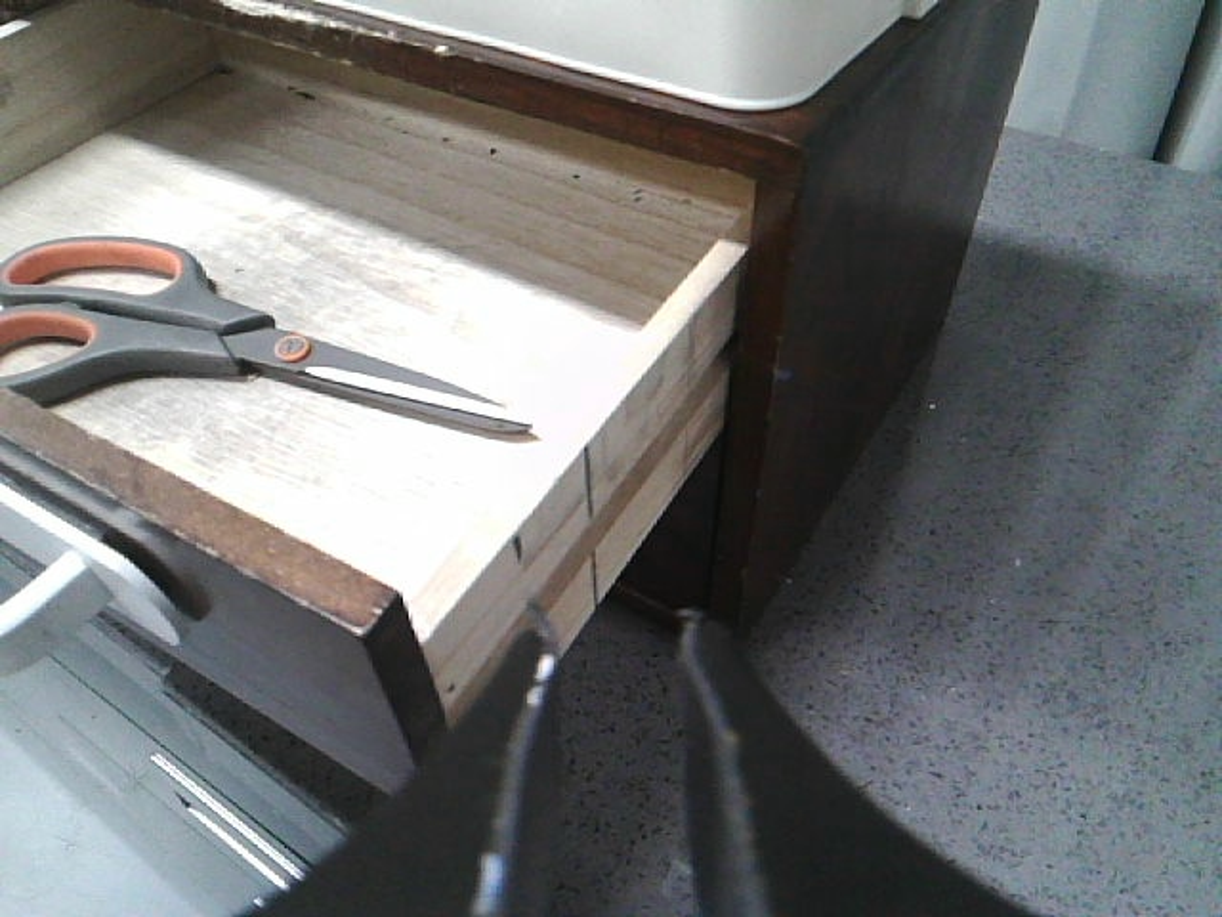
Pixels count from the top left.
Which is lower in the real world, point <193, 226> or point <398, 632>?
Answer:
point <193, 226>
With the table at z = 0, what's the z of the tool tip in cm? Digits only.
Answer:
20.0
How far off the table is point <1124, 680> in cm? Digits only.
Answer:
0.0
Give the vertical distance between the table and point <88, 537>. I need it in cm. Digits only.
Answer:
16.2
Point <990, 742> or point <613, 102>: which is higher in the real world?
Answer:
point <613, 102>
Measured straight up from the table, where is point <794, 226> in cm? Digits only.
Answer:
18.4
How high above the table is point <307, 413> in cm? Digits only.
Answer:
12.2
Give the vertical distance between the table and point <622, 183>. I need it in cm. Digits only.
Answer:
13.0
